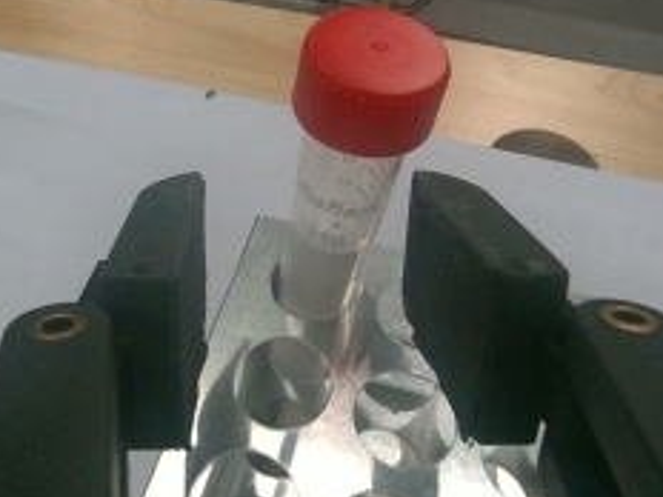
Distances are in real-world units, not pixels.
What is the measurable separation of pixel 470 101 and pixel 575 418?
0.26 metres

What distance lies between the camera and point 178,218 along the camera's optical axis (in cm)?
8.9

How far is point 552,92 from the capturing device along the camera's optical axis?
32.5 centimetres

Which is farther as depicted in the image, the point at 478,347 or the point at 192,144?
the point at 192,144

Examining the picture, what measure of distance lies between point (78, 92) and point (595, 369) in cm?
25.8

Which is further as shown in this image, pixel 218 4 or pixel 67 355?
pixel 218 4

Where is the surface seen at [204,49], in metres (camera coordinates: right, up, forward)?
(-0.069, 0.108, 0.327)

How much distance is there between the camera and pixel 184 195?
9.7 centimetres

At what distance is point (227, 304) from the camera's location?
0.13m

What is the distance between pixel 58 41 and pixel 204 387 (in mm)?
279

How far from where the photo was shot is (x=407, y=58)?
0.279 ft

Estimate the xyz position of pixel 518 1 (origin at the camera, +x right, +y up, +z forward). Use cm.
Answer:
(45.8, 61.3, 157.7)

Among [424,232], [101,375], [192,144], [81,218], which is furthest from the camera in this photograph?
[192,144]

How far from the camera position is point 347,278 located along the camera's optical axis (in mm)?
119

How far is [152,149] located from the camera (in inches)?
9.90

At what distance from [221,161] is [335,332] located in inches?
5.63

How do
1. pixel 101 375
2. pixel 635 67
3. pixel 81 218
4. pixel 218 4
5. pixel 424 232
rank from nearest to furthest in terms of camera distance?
pixel 101 375 → pixel 424 232 → pixel 81 218 → pixel 218 4 → pixel 635 67

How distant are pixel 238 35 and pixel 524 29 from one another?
4.368ft

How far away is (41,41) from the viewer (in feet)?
1.06

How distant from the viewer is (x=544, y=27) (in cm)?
152.0

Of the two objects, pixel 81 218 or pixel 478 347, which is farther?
pixel 81 218

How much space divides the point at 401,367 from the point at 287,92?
21.8 centimetres

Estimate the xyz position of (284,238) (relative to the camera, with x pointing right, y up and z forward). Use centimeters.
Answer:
(-1.1, 0.2, 13.9)
